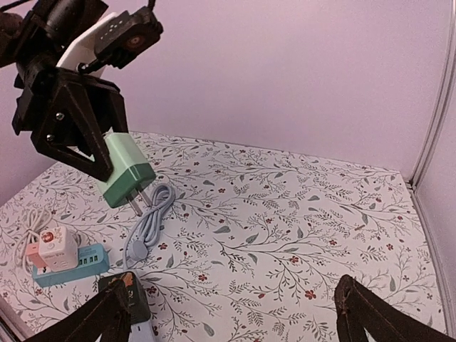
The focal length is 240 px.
Operator: Tell me whether the pale blue-grey power strip near (94, 260) is left or right of the end effector. Format: JSON
Robot: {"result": "left"}
Operator: Describe the move, relative to the hand, that would put the fingertips at the pale green plug block near (133, 172). (Unit: inches) Roughly is fine. Format: JSON Positive means left and down and forward.
Robot: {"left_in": 3, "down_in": -1, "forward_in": 3}
Operator: Moving forward 3.4 inches along where it's aimed, does the hand stay short of the pale blue-grey power strip near (94, 260)? Format: JSON
Robot: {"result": true}
